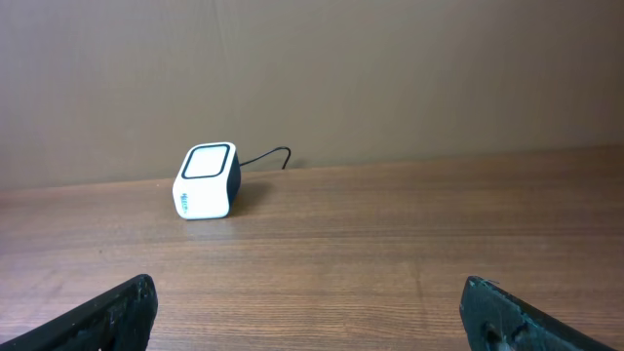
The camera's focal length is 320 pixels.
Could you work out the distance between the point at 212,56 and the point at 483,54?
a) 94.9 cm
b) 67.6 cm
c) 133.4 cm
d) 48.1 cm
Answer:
d
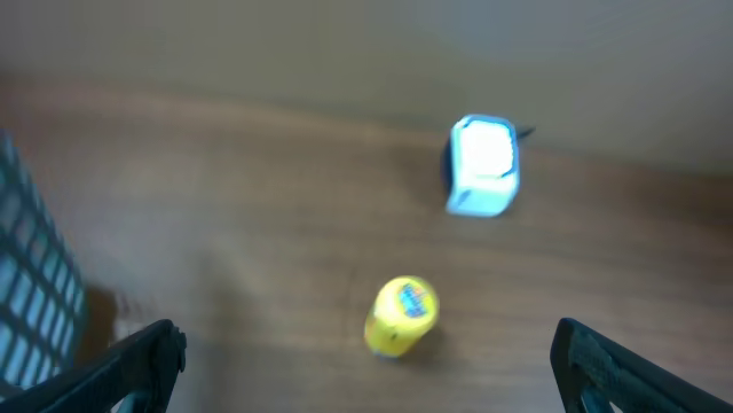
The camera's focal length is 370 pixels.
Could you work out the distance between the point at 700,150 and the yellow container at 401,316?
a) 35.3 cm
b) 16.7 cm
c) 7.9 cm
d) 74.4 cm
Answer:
d
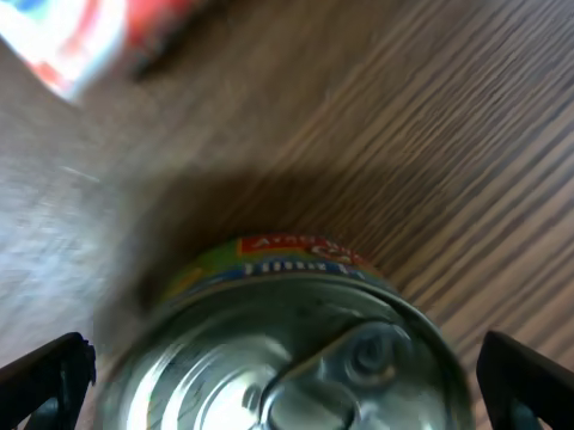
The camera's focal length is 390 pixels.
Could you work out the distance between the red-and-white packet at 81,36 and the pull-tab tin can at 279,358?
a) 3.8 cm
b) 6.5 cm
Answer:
b
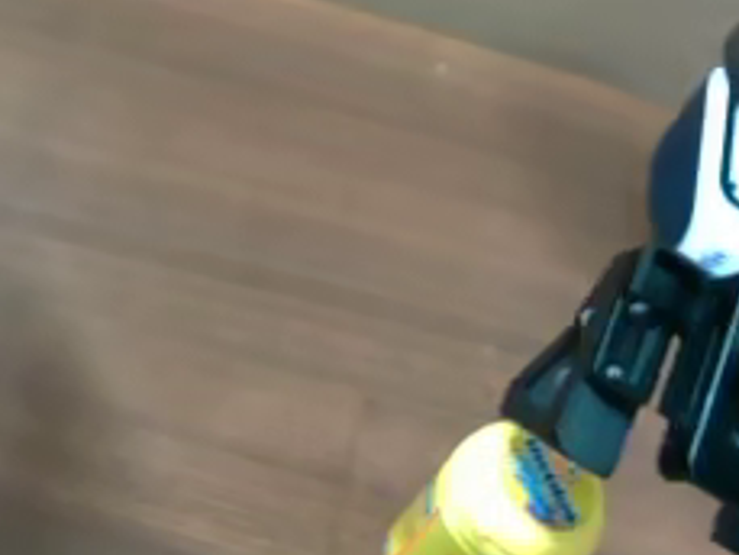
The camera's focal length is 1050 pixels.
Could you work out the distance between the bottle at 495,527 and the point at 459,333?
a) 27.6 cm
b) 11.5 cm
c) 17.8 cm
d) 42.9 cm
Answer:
c
